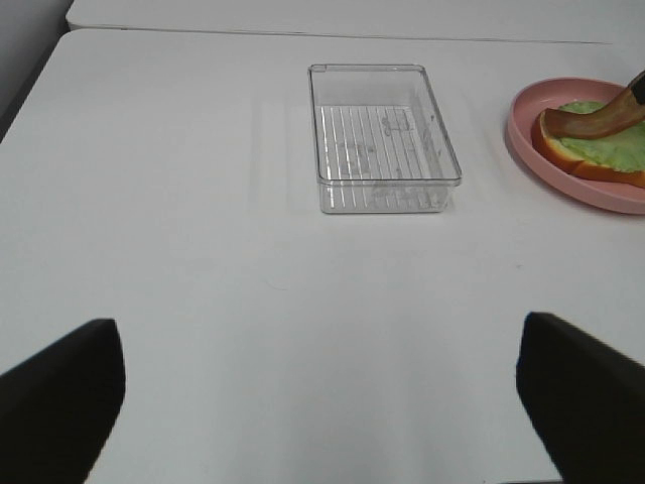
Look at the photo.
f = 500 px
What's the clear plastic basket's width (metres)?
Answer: 0.140m.
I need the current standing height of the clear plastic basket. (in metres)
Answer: 0.045m.
